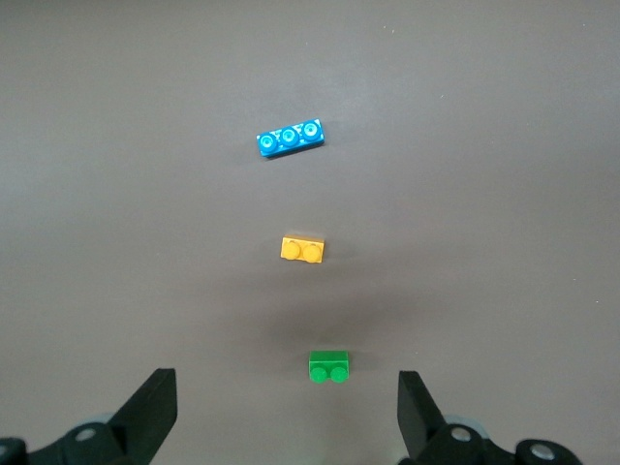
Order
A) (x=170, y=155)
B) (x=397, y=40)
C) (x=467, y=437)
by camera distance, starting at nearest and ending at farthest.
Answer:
1. (x=467, y=437)
2. (x=397, y=40)
3. (x=170, y=155)

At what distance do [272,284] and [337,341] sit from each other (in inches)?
5.72

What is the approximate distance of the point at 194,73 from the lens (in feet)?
1.845

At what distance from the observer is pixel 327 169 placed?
581mm

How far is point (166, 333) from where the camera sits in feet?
2.079

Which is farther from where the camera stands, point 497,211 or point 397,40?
point 497,211

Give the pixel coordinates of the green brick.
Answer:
[330, 367]

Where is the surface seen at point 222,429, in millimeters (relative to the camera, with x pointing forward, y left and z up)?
(661, 161, -342)

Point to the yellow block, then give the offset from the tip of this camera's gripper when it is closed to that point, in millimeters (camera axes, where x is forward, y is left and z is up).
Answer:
(302, 250), offset (399, 5, 42)

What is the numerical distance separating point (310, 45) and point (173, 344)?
1.733 ft

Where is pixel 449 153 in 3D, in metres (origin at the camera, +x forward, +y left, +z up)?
(0.572, -0.209, 0.127)

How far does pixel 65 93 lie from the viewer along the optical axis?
1.879ft

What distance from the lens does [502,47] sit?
1.787 ft

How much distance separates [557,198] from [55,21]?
80.7cm

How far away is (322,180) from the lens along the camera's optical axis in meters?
0.584

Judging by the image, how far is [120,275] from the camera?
24.36 inches

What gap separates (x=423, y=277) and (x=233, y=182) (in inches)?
13.32

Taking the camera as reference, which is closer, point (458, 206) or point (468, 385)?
point (458, 206)

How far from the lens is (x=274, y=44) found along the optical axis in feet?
1.812
